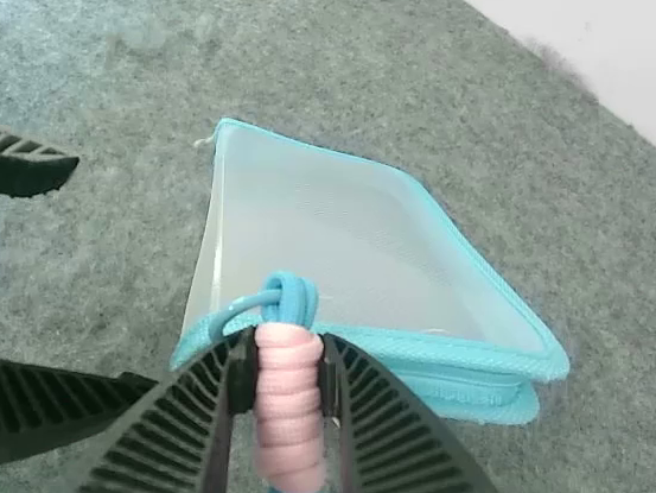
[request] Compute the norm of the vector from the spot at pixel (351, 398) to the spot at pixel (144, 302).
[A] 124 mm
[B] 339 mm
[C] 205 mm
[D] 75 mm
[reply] [C] 205 mm
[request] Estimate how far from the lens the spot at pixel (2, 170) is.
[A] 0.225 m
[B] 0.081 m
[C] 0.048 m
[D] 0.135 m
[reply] [D] 0.135 m
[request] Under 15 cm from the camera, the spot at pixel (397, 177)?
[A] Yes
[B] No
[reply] [B] No
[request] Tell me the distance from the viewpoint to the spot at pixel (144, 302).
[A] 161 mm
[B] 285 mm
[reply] [B] 285 mm
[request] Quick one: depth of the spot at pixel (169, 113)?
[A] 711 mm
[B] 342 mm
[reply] [B] 342 mm
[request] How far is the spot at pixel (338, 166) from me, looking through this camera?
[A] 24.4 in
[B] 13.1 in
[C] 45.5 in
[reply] [B] 13.1 in
